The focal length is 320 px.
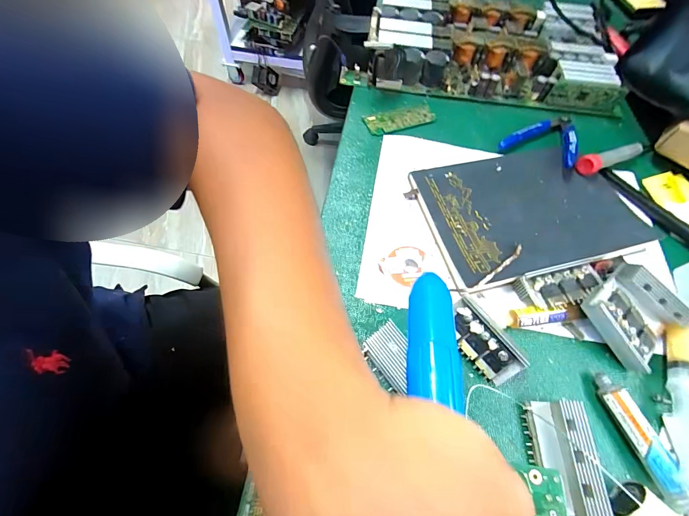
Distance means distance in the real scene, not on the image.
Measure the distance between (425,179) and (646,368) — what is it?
248 millimetres

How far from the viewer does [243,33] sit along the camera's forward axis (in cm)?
139.6

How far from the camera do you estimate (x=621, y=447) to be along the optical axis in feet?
0.800

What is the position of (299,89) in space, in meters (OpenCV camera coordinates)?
(-0.224, -0.848, 1.624)

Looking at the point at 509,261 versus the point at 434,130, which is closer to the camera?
the point at 509,261

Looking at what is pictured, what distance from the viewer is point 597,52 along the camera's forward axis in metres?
0.427

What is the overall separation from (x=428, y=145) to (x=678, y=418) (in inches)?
12.78

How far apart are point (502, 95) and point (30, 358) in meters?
0.529

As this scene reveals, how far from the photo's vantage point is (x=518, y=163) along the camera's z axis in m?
0.365

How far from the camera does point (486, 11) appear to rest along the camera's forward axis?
46.4 cm

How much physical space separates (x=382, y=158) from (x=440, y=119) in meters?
0.105

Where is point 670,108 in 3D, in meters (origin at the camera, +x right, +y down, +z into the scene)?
(0.379, -0.175, 0.377)

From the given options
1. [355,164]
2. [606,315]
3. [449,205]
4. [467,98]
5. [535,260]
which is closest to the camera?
[606,315]

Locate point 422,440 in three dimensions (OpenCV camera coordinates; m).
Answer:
(0.028, 0.066, 0.117)

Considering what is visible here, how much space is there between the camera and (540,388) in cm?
26.4

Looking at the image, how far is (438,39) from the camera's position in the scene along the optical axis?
1.411ft

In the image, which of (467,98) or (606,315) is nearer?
(606,315)

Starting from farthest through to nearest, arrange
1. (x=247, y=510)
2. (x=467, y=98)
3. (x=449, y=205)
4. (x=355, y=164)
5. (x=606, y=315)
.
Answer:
(x=467, y=98)
(x=355, y=164)
(x=449, y=205)
(x=606, y=315)
(x=247, y=510)

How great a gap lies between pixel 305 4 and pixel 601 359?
1.681 metres

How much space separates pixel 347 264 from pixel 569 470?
8.74 inches

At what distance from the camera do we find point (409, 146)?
1.232 ft

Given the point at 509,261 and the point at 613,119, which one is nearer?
the point at 509,261

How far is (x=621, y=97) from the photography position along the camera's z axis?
0.410 meters
